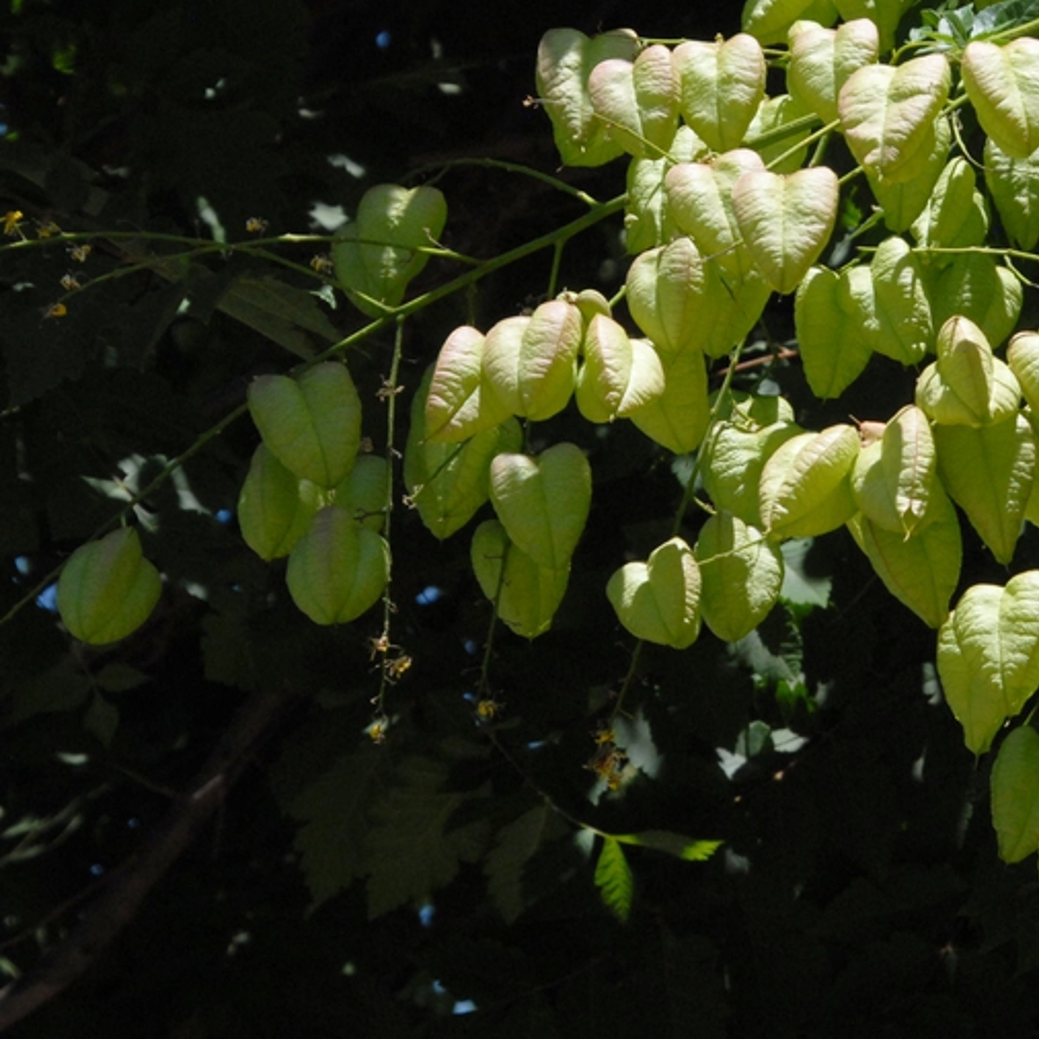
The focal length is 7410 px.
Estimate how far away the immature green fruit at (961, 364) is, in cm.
257.0
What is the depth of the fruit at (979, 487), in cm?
259.0
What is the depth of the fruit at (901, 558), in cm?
252.0
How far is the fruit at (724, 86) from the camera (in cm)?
259.0
